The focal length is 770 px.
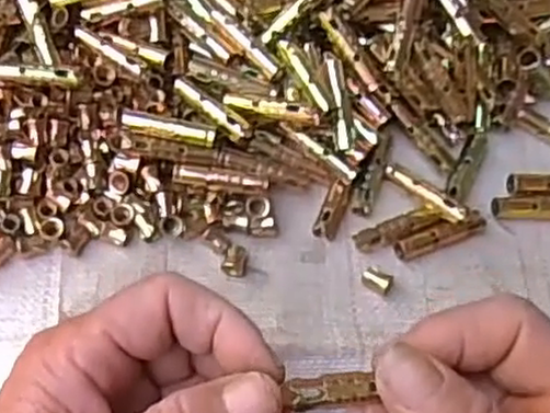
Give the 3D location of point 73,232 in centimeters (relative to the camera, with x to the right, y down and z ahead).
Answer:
(-8.3, 1.1, 31.1)

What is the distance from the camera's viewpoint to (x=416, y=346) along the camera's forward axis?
230 millimetres

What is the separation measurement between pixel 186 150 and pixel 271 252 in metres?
0.055

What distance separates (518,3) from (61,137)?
0.692 feet

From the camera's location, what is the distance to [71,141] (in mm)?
324

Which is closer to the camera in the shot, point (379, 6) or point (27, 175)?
point (27, 175)

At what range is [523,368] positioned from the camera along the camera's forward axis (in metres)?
0.231

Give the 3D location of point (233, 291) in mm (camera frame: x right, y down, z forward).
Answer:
(-17, 35, 318)

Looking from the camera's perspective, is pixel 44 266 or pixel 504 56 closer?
pixel 44 266

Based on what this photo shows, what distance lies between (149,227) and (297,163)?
6.9 centimetres

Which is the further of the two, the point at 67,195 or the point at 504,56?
the point at 504,56

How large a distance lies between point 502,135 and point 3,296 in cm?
22.7

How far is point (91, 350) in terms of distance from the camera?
220 millimetres

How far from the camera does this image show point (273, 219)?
1.075 ft

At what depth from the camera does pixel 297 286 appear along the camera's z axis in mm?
324

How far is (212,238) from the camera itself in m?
0.320

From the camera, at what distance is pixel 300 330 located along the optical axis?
12.27 inches

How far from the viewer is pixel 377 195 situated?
0.341 meters

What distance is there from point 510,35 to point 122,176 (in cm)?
18.3

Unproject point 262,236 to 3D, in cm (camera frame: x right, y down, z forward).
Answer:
(-0.6, 1.2, 32.8)

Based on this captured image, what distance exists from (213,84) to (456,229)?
11.9cm
